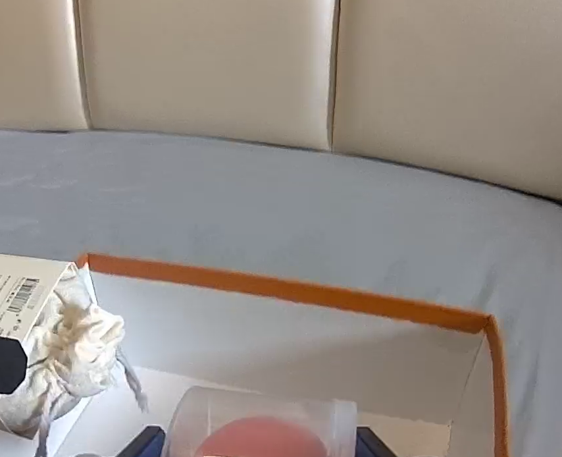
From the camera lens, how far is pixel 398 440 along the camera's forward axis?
0.33 m

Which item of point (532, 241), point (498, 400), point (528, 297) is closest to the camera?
point (498, 400)

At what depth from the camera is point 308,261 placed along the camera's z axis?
528 millimetres

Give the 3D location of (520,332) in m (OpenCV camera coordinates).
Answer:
(0.236, 0.093, 0.435)

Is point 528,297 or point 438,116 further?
point 438,116

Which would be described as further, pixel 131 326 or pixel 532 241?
pixel 532 241

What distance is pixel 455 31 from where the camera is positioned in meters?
0.64

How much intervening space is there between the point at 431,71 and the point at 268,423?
0.66m

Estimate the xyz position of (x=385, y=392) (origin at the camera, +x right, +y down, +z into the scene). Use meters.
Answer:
(0.076, 0.116, 0.336)

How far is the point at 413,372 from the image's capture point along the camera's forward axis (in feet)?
1.05

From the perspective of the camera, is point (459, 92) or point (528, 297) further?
point (459, 92)

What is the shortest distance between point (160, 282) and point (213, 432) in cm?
22.0

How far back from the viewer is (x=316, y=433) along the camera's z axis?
4.91 inches

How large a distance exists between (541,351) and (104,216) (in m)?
0.54

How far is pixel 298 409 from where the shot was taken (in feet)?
0.44

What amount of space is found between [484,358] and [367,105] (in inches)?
20.78

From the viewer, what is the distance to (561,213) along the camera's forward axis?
683mm

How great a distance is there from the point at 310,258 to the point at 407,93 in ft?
1.10

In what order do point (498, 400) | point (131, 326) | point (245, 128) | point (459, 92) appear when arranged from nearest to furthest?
point (498, 400) < point (131, 326) < point (459, 92) < point (245, 128)

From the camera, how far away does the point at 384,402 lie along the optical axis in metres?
0.34

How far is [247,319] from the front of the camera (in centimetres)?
33.3

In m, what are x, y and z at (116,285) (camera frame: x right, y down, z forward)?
(-0.120, 0.039, 0.346)

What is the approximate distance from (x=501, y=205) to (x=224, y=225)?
0.40 meters
